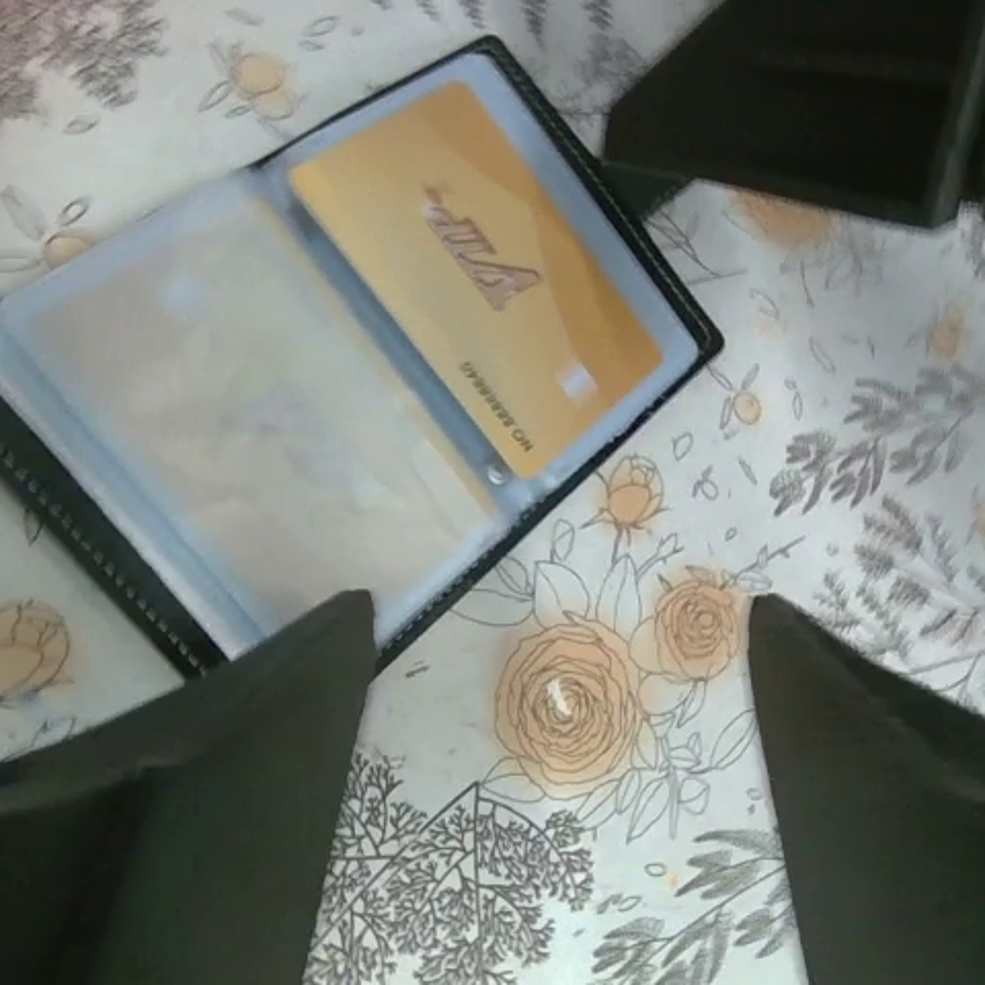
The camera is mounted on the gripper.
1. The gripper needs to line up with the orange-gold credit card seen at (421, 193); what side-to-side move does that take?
3.3cm to the left
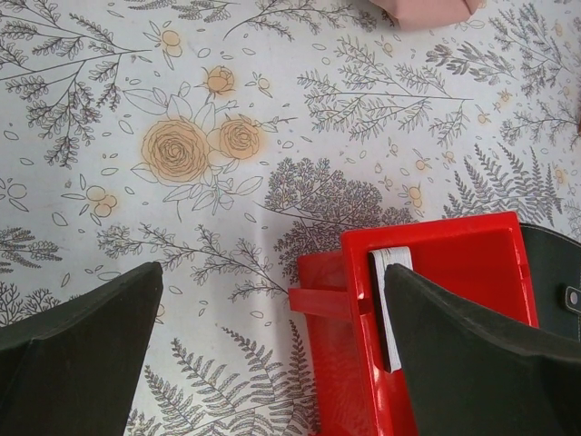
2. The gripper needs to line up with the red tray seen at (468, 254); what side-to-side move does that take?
11.7cm to the right
